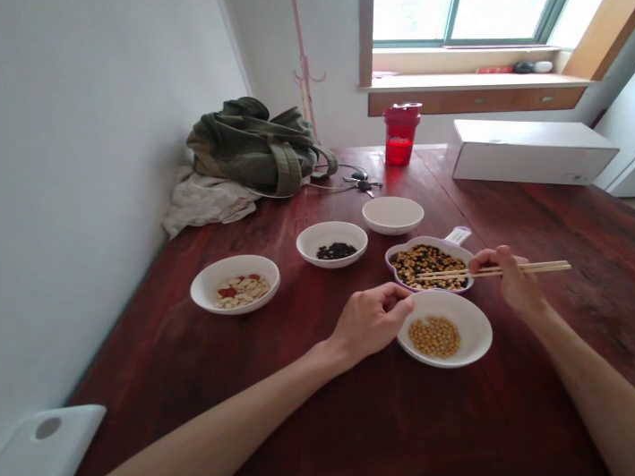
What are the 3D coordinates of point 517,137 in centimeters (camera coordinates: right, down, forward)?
(47.9, -32.3, 60.6)

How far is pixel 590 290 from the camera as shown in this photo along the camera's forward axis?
40.2cm

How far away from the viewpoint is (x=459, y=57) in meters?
1.759

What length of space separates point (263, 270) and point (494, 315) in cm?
37.1

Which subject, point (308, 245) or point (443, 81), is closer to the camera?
point (308, 245)

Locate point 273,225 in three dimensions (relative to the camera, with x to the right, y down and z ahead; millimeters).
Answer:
(-89, -36, 610)

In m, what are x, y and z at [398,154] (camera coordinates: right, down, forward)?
(0.221, -0.304, 0.741)

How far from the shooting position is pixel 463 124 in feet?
2.344

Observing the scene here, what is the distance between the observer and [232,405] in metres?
0.308

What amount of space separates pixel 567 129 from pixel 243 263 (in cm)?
86.7

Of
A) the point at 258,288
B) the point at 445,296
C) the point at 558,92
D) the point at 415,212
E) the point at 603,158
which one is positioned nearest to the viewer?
the point at 445,296

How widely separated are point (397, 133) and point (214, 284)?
635mm

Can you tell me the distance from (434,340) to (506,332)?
0.381 ft

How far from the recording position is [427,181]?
702 millimetres

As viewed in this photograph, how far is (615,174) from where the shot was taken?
1620 mm

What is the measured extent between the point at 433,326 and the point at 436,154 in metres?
0.733

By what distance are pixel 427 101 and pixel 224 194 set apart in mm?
1806

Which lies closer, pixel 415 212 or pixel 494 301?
pixel 494 301

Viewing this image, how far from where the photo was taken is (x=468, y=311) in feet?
1.179

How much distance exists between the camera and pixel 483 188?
655 millimetres

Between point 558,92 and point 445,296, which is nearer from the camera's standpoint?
point 445,296

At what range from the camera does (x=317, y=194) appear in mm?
700

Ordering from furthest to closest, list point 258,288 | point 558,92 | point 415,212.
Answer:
1. point 558,92
2. point 415,212
3. point 258,288
